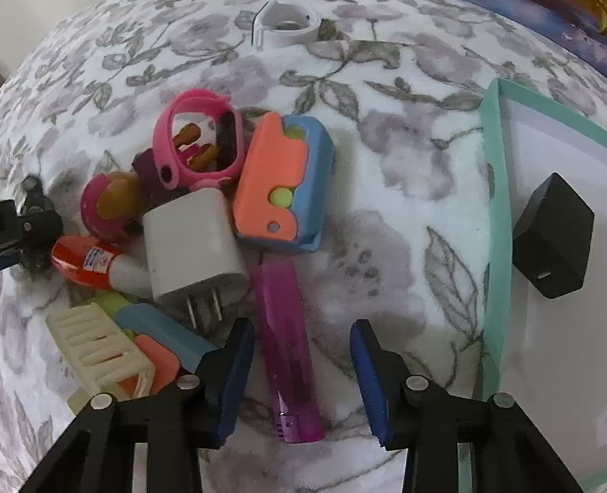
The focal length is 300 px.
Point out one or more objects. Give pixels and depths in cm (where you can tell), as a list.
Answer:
- white watch (289,26)
- black adapter (554,240): 10.0 cm
- orange-and-blue toy (284,182): 13.1 cm
- purple lighter (289,342): 11.7 cm
- red glue bottle (84,260): 12.7 cm
- white charger (192,245): 11.8 cm

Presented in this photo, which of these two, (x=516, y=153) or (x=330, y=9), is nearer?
(x=516, y=153)

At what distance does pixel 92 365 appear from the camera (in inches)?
3.33

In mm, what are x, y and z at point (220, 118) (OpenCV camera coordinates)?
(-48, -74, 158)

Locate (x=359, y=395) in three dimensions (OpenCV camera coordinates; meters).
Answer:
(0.025, 0.065, 0.118)

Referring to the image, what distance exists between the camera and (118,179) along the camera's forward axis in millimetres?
124

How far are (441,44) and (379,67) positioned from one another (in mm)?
75

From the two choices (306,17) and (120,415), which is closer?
(120,415)

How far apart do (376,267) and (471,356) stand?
6.4cm

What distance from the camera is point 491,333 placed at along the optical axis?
0.11 metres

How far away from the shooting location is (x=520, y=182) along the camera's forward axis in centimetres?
14.1

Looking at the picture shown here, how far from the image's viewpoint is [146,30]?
0.23m

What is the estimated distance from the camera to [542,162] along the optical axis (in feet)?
0.47

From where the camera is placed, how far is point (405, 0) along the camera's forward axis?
215 millimetres

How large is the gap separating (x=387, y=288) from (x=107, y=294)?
0.14 m

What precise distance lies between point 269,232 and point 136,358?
0.08m

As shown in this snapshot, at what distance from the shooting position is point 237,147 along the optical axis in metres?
0.15

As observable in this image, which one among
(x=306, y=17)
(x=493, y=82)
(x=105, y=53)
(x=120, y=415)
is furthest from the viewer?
(x=105, y=53)
